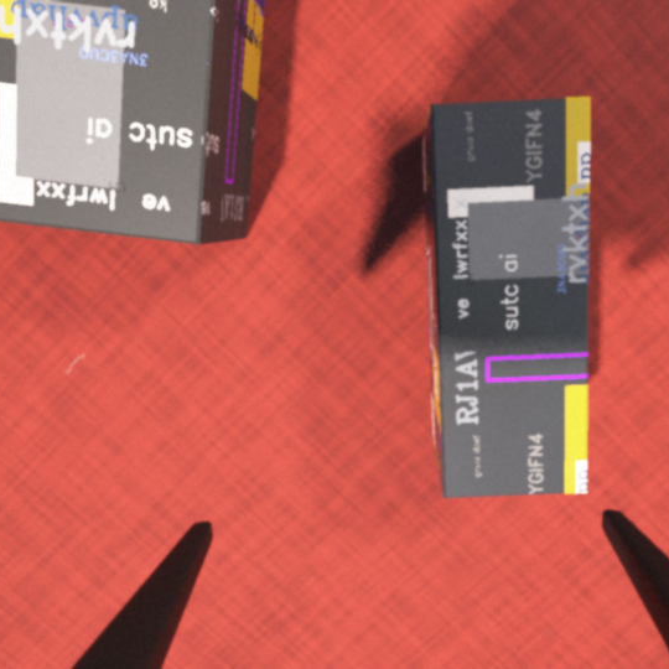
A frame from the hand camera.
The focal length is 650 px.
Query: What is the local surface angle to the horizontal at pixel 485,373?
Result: about 0 deg
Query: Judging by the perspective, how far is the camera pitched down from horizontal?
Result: about 78 deg
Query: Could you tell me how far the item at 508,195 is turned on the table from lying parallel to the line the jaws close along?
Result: about 89 deg
